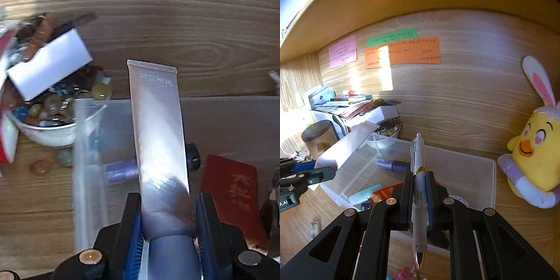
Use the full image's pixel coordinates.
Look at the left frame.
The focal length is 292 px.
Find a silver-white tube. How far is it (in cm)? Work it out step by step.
Pixel: (160, 136)
Edge pixels: (139, 182), (188, 177)
Span in pixels = sqrt((188 - 139)**2 + (182 - 177)**2) = 49 px
Physical span ~ 2.1 cm
Distance from the camera = focal length * physical span / span in pixels = 292 * 2.1 / 49 = 12.5 cm
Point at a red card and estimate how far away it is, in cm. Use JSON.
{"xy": [231, 195], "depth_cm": 25.1}
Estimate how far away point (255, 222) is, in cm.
21.9
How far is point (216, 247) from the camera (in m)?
0.080
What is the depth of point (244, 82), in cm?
40.8
